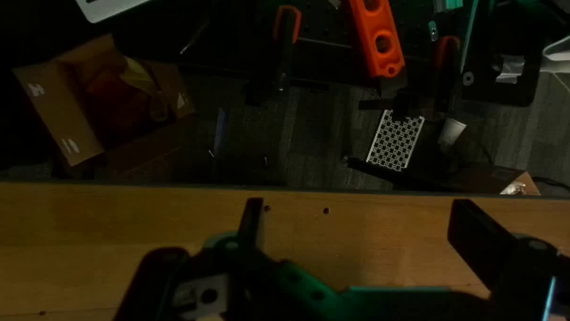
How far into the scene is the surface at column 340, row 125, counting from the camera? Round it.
143 centimeters
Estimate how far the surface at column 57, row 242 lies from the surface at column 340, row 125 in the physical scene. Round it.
118 centimeters
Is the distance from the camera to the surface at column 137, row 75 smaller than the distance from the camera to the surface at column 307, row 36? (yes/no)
no
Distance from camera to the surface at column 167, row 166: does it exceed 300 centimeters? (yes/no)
no
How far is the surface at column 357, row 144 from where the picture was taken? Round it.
146 centimeters
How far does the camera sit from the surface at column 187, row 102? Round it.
102 centimeters
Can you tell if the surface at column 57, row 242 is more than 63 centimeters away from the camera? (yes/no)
no
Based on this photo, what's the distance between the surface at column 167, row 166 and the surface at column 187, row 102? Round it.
35 centimeters
